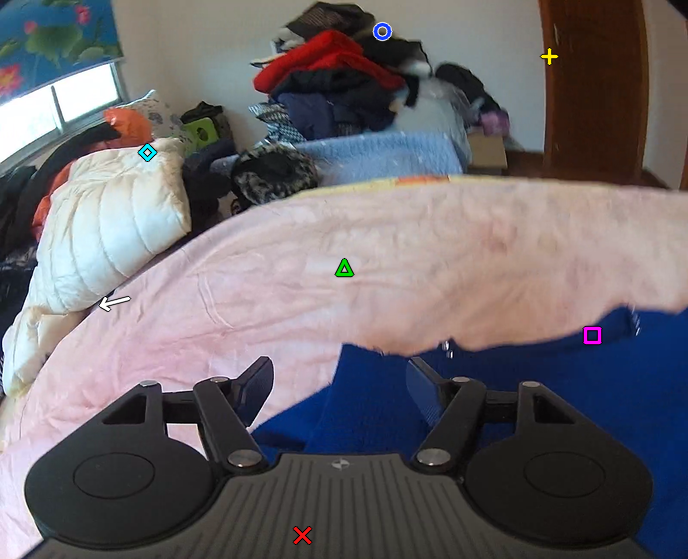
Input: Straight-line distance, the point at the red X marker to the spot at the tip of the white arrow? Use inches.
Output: ~18 inches
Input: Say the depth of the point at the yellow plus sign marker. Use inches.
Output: ~50 inches
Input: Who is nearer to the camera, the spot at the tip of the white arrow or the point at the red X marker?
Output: the point at the red X marker
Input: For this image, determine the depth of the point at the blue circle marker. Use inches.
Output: ~53 inches
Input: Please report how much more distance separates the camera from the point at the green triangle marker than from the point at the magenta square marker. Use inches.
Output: ~5 inches
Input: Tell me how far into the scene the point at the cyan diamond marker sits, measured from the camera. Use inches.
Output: ~17 inches
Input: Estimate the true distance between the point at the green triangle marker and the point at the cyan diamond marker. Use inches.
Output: ~16 inches
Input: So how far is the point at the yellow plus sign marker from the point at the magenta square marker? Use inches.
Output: ~83 inches
